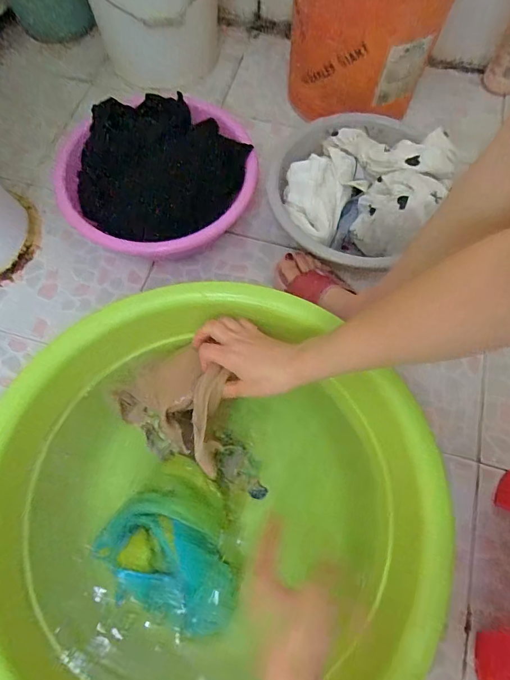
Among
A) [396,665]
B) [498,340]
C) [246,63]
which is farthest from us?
[246,63]

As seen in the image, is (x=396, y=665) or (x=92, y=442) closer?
(x=396, y=665)

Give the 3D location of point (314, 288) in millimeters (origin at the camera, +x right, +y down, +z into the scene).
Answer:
(97, -85, 695)

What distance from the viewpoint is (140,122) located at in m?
0.695

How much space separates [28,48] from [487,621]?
126.7 cm

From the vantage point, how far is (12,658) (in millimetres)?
395

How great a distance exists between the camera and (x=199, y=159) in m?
0.723

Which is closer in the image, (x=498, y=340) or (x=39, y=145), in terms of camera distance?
(x=498, y=340)

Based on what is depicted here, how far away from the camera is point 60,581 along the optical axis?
1.547ft

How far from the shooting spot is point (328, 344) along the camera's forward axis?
1.352 ft

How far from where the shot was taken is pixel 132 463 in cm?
57.9

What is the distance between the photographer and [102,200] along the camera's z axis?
0.718 m

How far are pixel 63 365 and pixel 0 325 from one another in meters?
0.270

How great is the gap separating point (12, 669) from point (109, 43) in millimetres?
970

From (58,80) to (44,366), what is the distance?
2.294 ft

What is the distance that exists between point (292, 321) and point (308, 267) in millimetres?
209

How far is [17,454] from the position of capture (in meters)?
0.482

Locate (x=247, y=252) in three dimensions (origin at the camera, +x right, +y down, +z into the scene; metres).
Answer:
(-0.013, -0.160, 0.774)

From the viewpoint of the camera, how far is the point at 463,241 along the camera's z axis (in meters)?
0.347

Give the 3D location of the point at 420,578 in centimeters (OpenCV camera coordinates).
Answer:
(18.0, 25.8, 45.9)

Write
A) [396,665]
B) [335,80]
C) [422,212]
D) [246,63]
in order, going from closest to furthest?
[396,665] → [422,212] → [335,80] → [246,63]

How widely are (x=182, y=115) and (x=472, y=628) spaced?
85.4 centimetres

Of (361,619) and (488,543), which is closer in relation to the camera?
(361,619)
